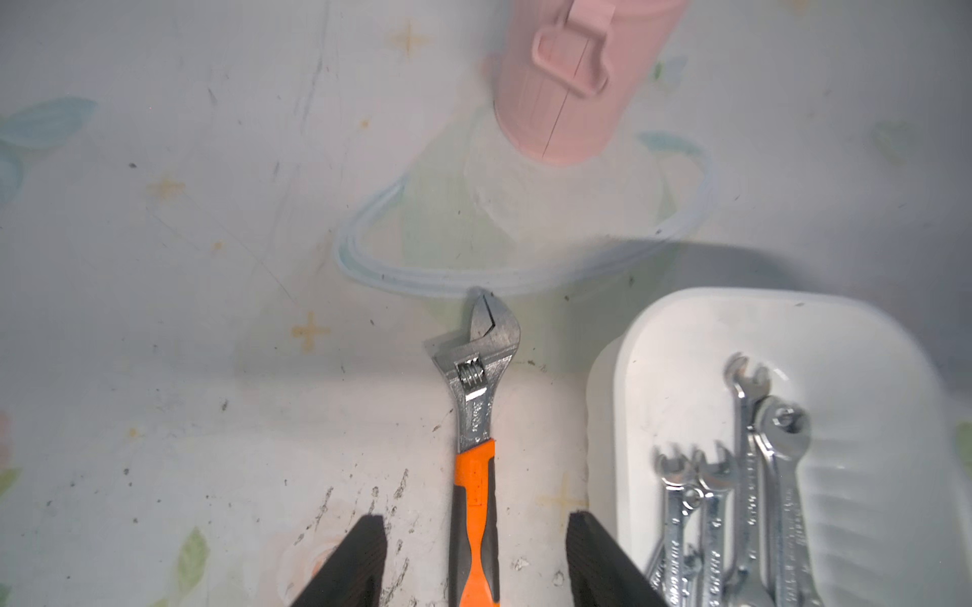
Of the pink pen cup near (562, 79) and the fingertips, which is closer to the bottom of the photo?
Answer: the fingertips
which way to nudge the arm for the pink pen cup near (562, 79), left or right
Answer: right
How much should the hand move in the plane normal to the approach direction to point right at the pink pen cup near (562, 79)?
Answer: 1.8 inches right and 4.5 inches up
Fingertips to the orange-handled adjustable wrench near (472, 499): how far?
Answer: 4.1 inches
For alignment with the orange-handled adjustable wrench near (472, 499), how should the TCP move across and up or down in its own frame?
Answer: 0.1 inches left and 3.2 inches down
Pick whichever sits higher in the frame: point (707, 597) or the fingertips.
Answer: the fingertips
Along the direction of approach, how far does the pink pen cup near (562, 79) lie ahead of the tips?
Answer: 5.9 inches
